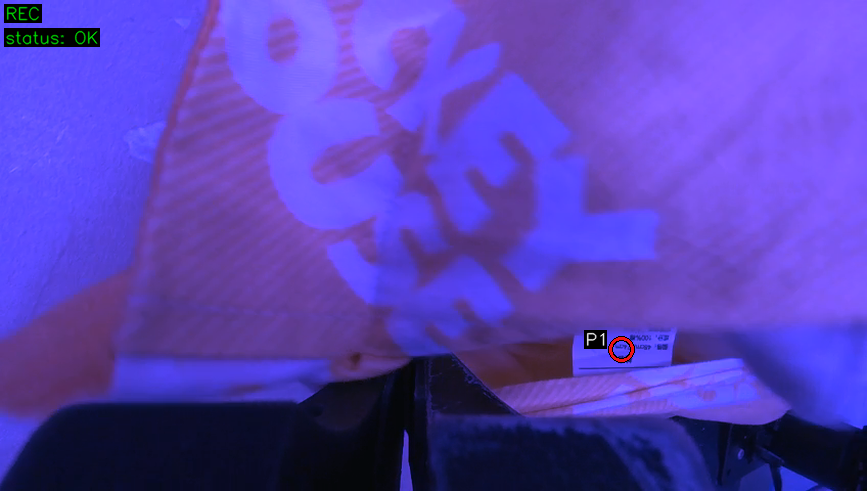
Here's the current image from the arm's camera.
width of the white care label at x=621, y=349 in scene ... 1.5 centimetres.
